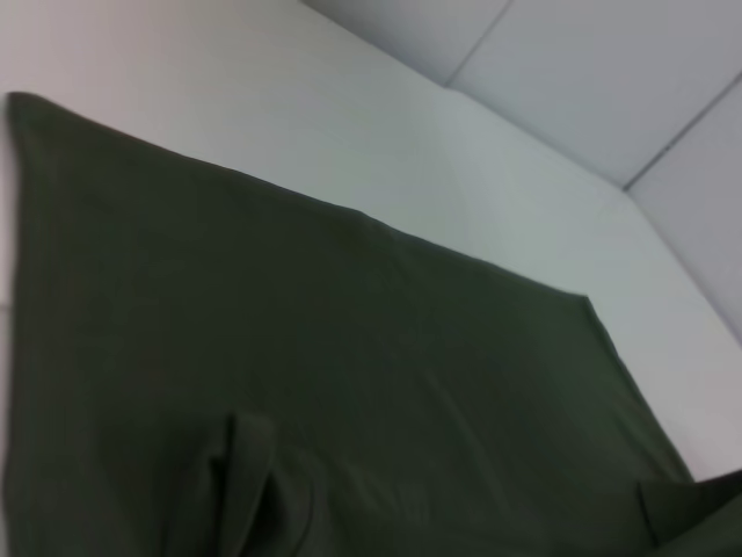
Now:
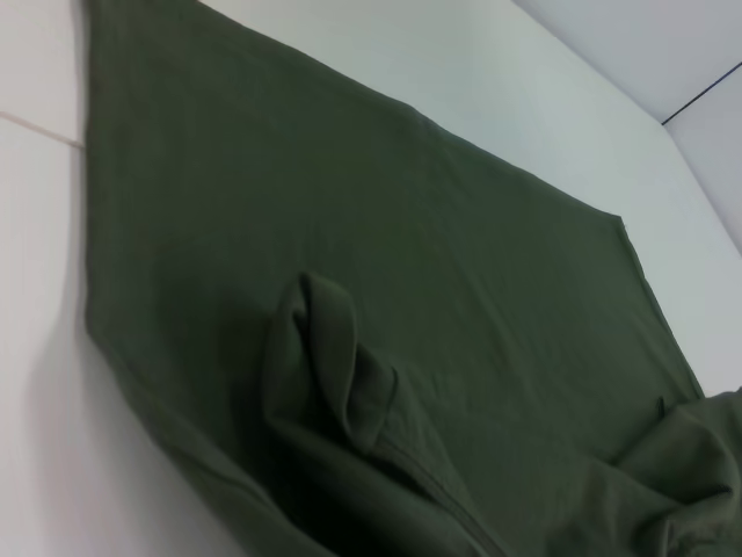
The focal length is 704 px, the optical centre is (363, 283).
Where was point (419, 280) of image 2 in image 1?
[374, 391]
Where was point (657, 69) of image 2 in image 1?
[612, 141]
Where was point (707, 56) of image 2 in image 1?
[659, 124]
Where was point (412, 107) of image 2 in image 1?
[361, 212]
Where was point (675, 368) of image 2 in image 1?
[656, 447]
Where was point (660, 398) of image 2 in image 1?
[637, 483]
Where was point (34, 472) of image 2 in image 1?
out of view
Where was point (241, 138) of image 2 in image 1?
[181, 270]
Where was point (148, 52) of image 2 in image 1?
[82, 197]
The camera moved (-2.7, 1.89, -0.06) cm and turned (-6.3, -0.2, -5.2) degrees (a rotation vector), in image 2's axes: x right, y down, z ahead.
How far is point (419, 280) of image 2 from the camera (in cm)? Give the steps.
In image 1: (374, 391)
Lens distortion: small
With the camera's turn undone = (374, 391) rotated by (6.3, 0.2, 5.2) degrees = (370, 314)
Shift in x = 370 - 419 = -49 px
Pixels from centre = 370 - 363 = 7 px
Depth = (focal length · move right - pixels from centre · move ahead) / shift = (704 · (-2.7) - 7 · (-0.06)) / (-49) = (-1900.8 - (-0.42)) / (-49) = -1900.38 / (-49) = 38.8 cm
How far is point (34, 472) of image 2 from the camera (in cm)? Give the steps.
In image 1: out of view, so can't triangulate
Depth ≈ 20.8 cm
